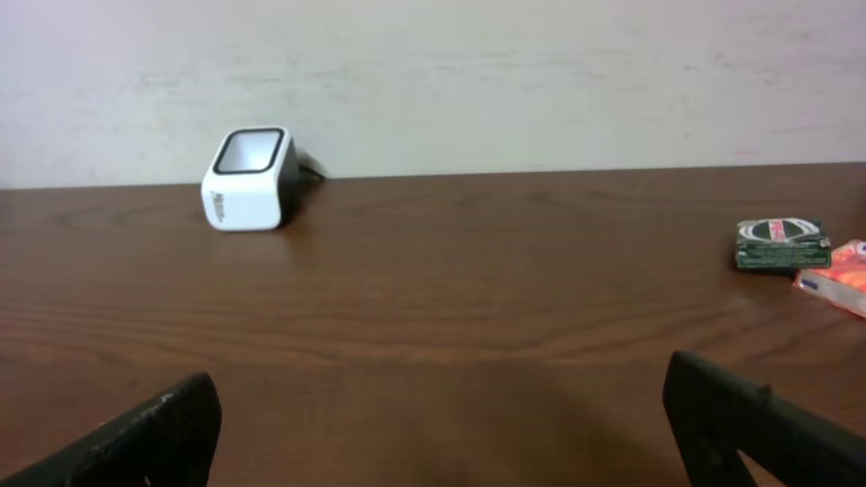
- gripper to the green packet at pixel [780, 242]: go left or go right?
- For the green packet at pixel [780, 242], it's right.
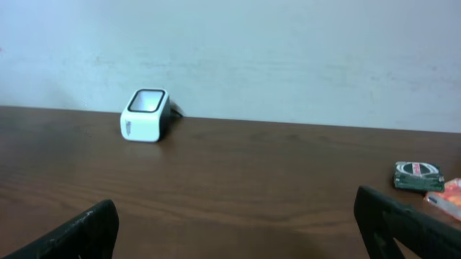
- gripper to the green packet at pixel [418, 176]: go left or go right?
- For the green packet at pixel [418, 176], it's right.
